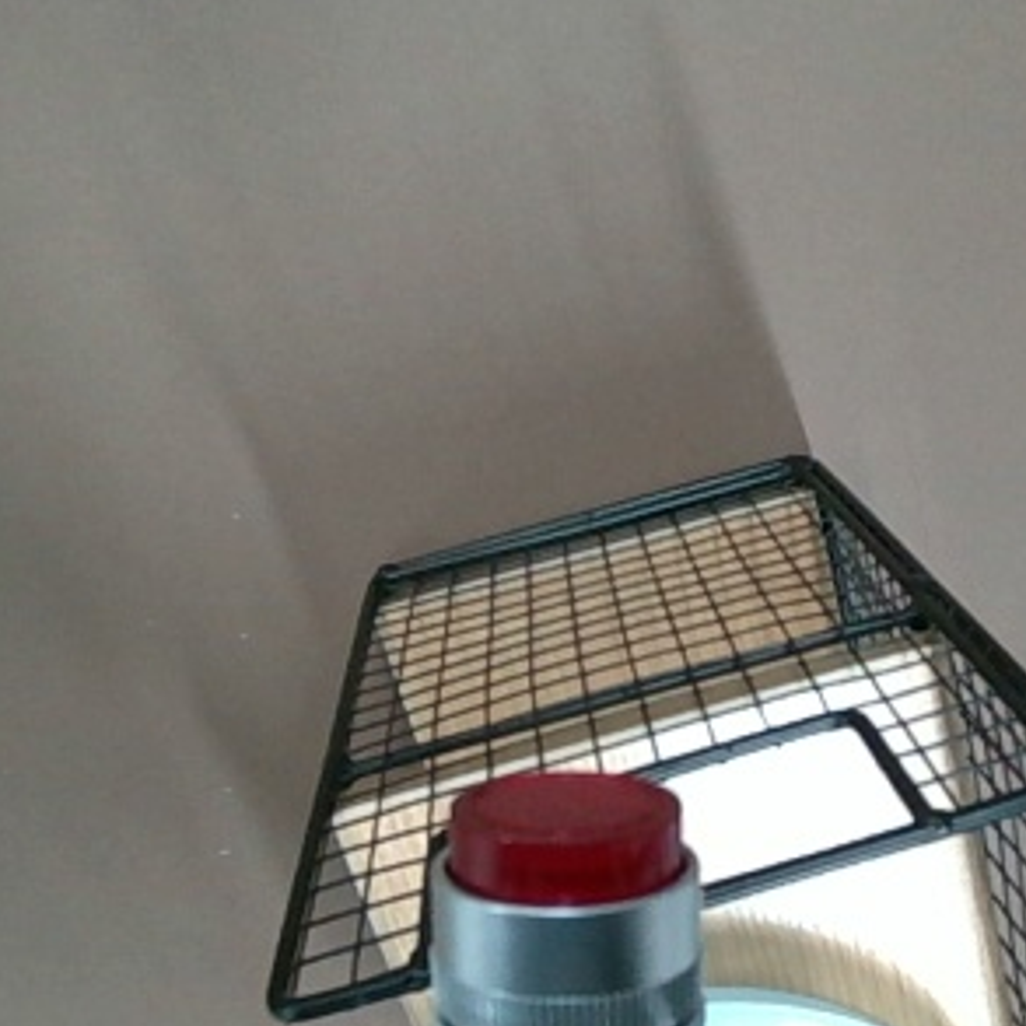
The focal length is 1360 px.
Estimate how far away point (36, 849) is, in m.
0.489
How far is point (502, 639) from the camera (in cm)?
39.3
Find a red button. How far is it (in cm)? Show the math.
Position in the image: (537, 838)
Opposite edges: (449, 840), (681, 840)
Size in the image = 681 - 449 = 232 px
Real size ≈ 2.3 cm
Distance = focal length × real size / size in the image = 1360 × 2.3 / 232 = 13.5 cm
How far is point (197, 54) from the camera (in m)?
0.403
